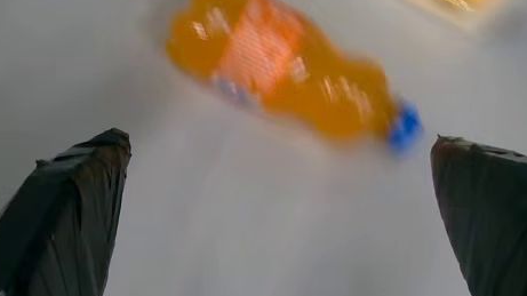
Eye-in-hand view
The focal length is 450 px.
> What's the orange-drink bottle at (237, 38)'s width?
5.2 cm
> How far into the scene is the orange-drink bottle at (237, 38), counting from the camera?
22.7 cm
> What is the maximum extent of the orange-drink bottle at (237, 38)?
14.3 cm
